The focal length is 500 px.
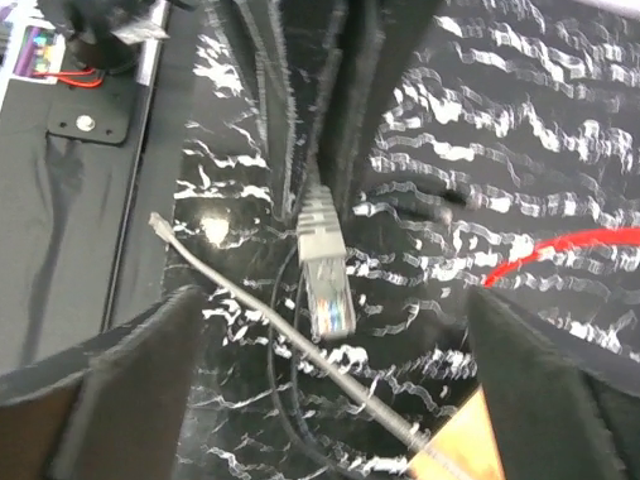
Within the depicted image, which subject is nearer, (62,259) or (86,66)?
(62,259)

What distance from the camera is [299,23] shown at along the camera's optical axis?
10.3 cm

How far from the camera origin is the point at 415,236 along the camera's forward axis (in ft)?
1.768

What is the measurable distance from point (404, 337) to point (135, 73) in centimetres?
38.2

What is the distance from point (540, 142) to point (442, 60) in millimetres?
163

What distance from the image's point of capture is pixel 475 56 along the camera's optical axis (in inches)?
24.46

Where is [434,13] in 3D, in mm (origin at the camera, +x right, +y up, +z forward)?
(26, 51, 109)

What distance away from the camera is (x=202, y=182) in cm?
49.7

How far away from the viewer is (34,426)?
69mm

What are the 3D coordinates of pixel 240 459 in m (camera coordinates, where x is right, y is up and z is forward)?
(-0.071, -0.195, 0.444)

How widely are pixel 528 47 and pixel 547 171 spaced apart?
17.9 cm

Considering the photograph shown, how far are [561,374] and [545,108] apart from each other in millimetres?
630

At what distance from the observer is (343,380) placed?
482mm

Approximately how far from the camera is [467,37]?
24.65 inches

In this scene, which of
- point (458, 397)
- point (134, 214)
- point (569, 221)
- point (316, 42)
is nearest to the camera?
point (316, 42)

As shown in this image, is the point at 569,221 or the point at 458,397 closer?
the point at 458,397

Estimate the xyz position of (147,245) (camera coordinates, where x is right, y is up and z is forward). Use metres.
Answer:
(-0.162, -0.005, 0.472)

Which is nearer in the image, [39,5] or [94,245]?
[39,5]

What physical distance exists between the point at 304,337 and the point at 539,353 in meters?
0.398

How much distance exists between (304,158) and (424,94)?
1.640 feet

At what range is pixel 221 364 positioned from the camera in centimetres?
46.0

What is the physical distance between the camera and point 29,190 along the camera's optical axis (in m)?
0.453

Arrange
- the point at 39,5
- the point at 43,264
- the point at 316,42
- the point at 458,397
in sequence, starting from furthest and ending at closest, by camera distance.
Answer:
the point at 458,397
the point at 43,264
the point at 39,5
the point at 316,42
